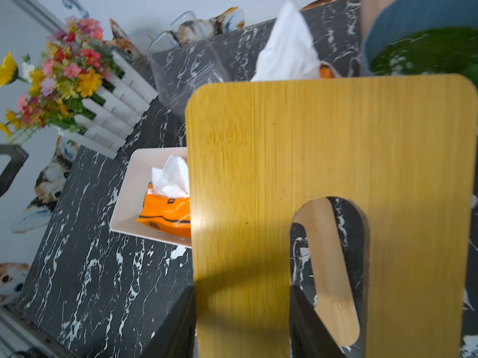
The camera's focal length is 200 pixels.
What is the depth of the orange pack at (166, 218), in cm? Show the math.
True size ~ 5.3 cm
Opposite edges: (162, 231), (174, 198)
Size in pixels = sqrt((174 - 162)**2 + (231 - 198)**2) = 35 px
Depth = focal length * true size / size in pixels = 200 * 5.3 / 35 = 30.3 cm
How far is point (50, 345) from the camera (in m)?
0.42
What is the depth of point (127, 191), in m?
0.34
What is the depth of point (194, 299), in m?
0.09
